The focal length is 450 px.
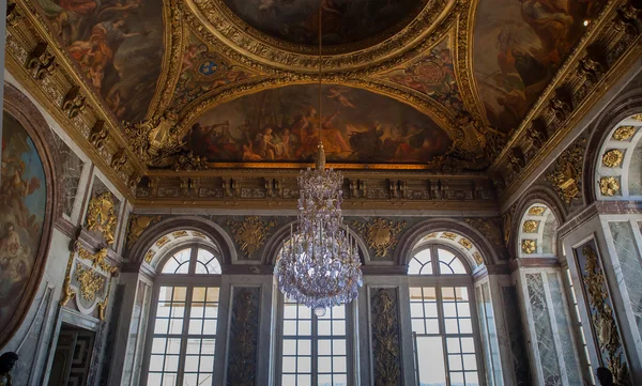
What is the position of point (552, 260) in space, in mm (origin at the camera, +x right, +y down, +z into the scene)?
(4900, 1426, 9609)

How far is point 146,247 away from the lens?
10.3 meters

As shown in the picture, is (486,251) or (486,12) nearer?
(486,12)

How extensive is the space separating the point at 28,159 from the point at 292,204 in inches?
216

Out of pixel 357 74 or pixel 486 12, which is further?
pixel 357 74

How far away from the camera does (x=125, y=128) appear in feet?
31.3

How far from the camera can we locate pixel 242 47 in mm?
9570

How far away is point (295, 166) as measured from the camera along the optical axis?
11031mm

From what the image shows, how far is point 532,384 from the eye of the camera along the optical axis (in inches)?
355

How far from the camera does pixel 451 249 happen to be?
11398 millimetres

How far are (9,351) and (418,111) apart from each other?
30.0 ft

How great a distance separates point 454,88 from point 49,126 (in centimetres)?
805

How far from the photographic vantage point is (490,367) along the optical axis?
980 cm

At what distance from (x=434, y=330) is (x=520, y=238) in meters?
2.86

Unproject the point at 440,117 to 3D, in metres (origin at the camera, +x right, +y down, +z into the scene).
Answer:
(2.84, -1.81, 10.82)

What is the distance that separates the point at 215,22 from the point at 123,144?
320 cm

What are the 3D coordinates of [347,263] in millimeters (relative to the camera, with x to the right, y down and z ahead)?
(379, 1020, 6562)

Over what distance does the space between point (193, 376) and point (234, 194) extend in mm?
4186

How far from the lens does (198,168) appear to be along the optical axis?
10.8 m

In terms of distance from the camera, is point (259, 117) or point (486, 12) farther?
point (259, 117)

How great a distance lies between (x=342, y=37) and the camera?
9734mm
